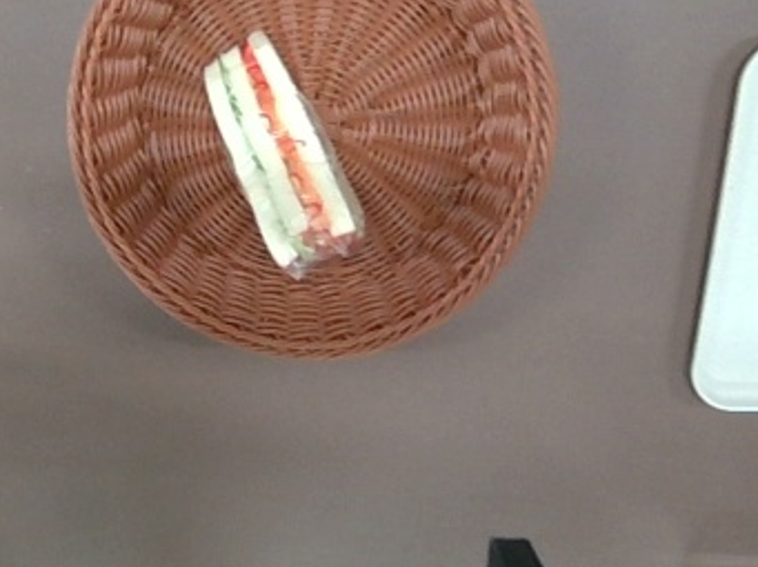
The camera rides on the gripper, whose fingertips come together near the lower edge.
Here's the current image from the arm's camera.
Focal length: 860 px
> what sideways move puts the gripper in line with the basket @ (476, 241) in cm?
12.5 to the right
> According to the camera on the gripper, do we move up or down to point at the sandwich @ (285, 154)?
up
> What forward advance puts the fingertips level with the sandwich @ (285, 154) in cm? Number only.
33.8
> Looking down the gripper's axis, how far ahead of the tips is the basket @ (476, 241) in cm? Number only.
39.4
